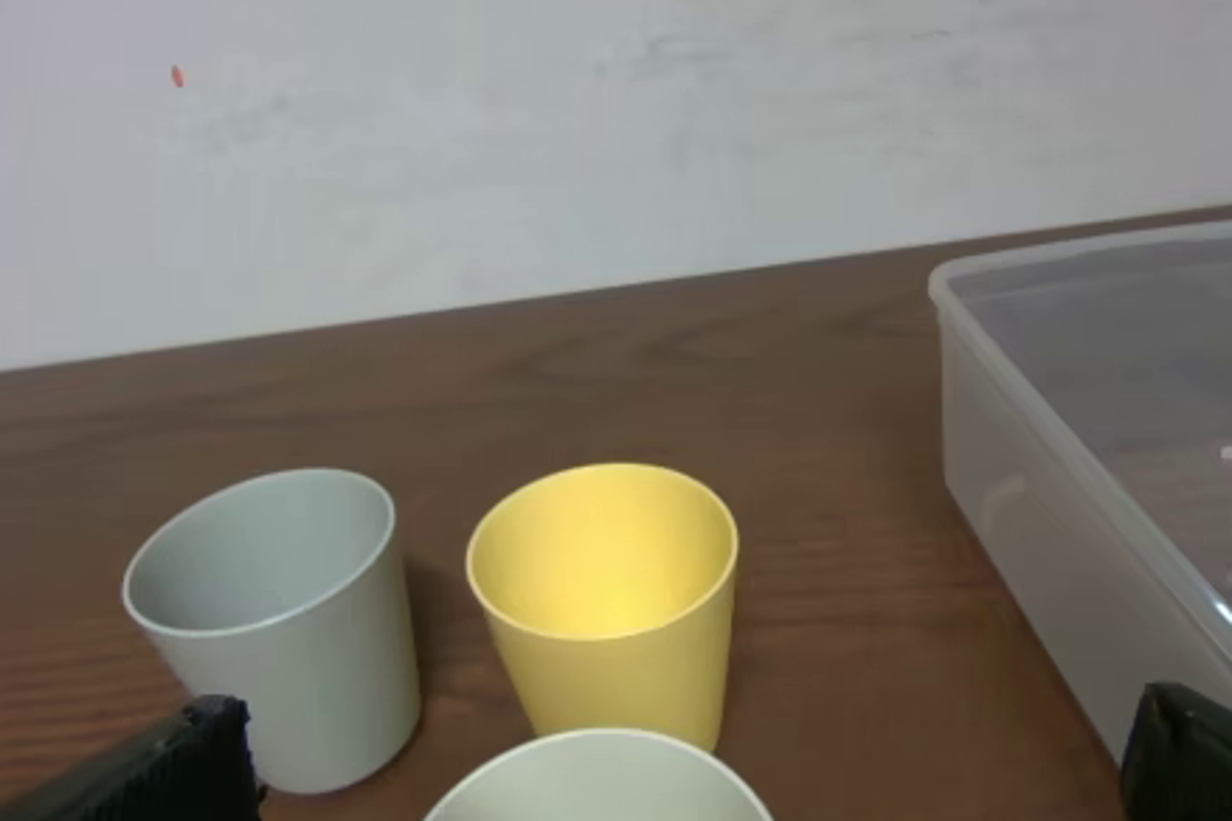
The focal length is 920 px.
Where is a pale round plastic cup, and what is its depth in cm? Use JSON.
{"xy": [265, 591], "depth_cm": 30.6}
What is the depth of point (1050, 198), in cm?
59.9
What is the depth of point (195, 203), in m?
0.537
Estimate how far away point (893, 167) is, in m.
0.575
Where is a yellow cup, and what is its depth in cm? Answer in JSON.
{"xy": [603, 549], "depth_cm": 29.9}
